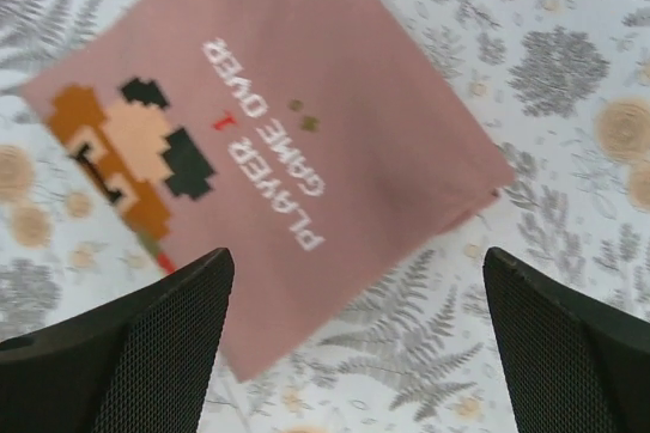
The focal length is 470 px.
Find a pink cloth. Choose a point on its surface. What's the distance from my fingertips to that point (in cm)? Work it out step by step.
Where the fingertips would meet: pixel (357, 258), depth ≈ 14.9 cm
Pink cloth: pixel (256, 114), depth ≈ 29.8 cm
Forward = object depth - fingertip depth = 29.8 - 14.9 = 14.9 cm
Right of the fingertips ≈ -6.5 cm
Down from the fingertips ≈ -7.2 cm
Distance = √(forward² + right² + down²) = √(14.9² + (-6.5)² + (-7.2)²) = 17.8 cm
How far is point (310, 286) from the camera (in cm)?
31.6
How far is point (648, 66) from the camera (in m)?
0.30
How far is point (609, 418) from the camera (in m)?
0.07
